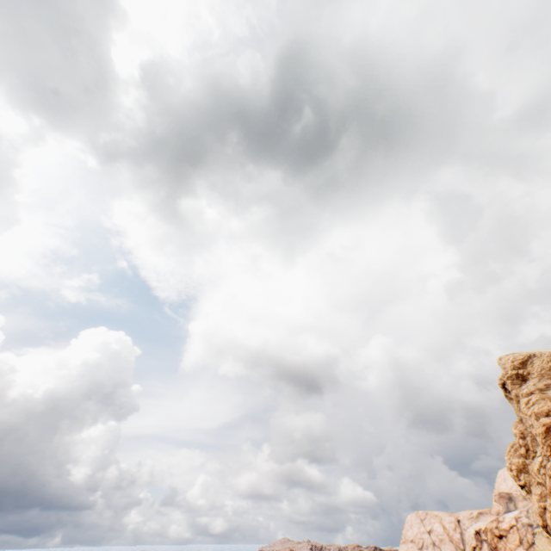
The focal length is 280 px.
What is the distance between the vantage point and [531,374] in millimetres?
34344

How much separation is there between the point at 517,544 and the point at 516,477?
76726 mm

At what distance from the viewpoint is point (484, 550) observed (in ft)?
261

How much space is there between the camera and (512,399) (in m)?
35.2

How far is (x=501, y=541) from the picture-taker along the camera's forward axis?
7531 cm

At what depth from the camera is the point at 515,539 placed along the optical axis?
73125 millimetres

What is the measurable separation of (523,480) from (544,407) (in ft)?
24.8

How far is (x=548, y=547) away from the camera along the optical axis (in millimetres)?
58656

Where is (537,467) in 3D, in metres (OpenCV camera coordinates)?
(24.73, 18.07, 25.98)

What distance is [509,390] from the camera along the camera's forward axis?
118 ft

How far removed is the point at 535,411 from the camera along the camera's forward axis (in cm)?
2861

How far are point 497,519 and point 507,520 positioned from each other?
95.4 inches

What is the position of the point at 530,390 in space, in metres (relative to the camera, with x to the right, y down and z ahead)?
(30.52, 13.74, 32.94)

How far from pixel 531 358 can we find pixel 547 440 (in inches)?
611

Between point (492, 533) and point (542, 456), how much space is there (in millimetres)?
83436

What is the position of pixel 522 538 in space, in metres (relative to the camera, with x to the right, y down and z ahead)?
(64.46, 68.74, 72.00)

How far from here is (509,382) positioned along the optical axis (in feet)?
118
